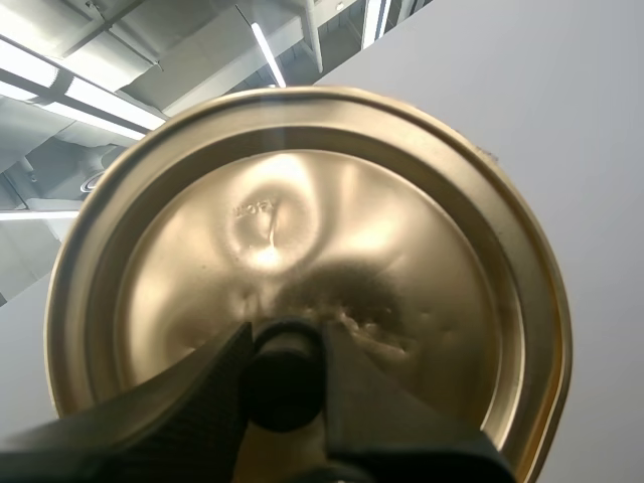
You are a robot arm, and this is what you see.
- Please determine how far apart the spot at (2, 289) and the spot at (620, 266) are. Answer in feet.
- 8.8 feet.
- What depth would a depth sensor at the camera report for the spot at (2, 289)? Answer in feet.
- 6.9 feet.
- what is distance of the spot at (274, 29) to the camera
Answer in feet.
- 6.9 feet.
- What depth would a depth sensor at the camera report for the spot at (34, 30)? Answer in feet.
- 4.9 feet.
